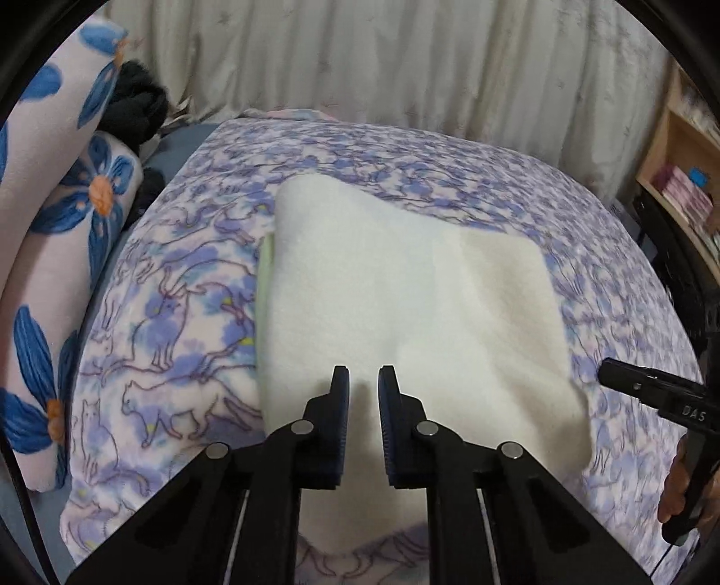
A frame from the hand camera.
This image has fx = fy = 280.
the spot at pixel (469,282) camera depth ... 25.8 cm
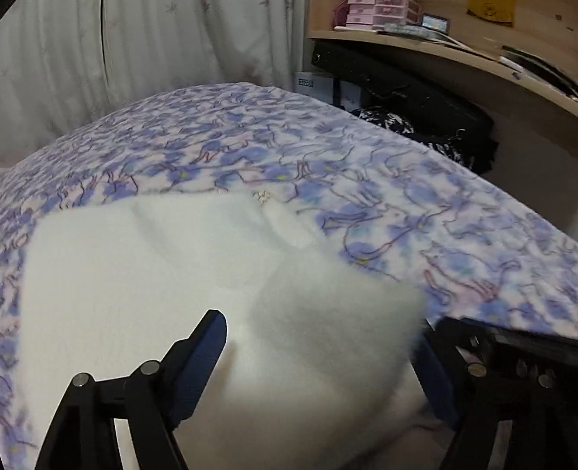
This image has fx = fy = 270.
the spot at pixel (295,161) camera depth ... 44.0 cm
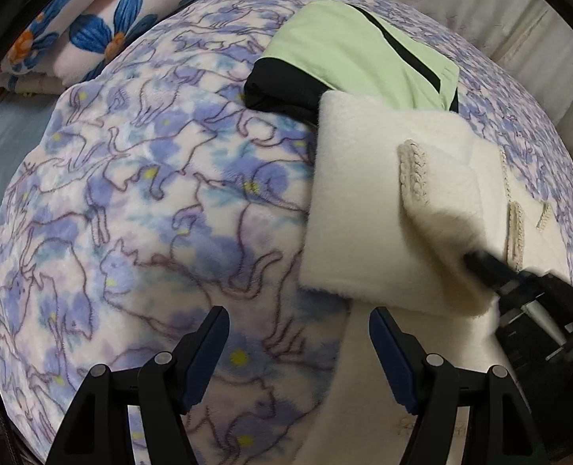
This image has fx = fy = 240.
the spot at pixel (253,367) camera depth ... 16.1 cm
